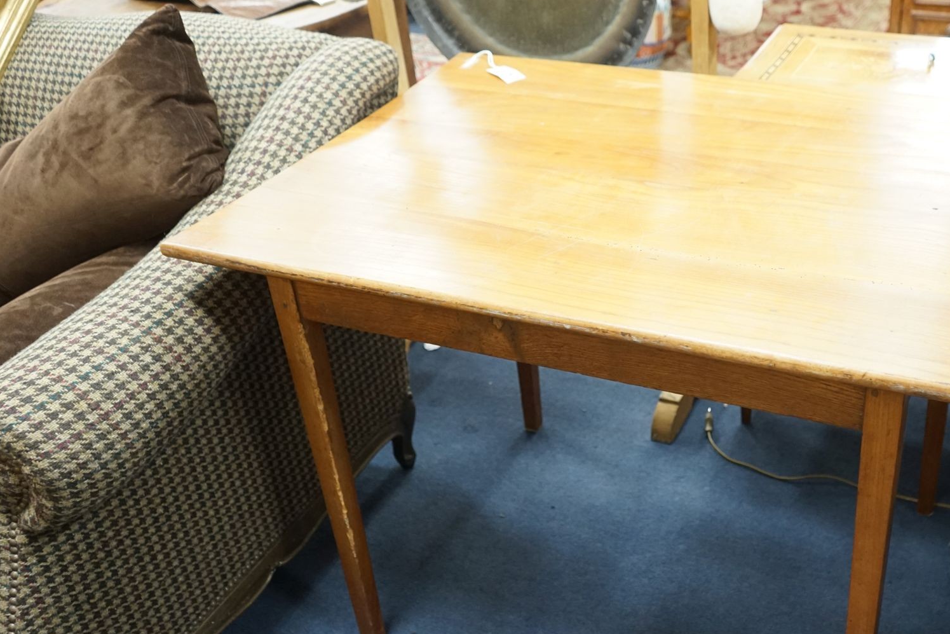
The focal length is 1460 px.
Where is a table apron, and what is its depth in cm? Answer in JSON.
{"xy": [586, 353], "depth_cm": 210.8}
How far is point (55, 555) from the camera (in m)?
2.25
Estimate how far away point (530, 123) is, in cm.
254.8
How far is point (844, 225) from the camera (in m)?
2.18
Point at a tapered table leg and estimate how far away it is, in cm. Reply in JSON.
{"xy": [868, 570], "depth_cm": 212.4}
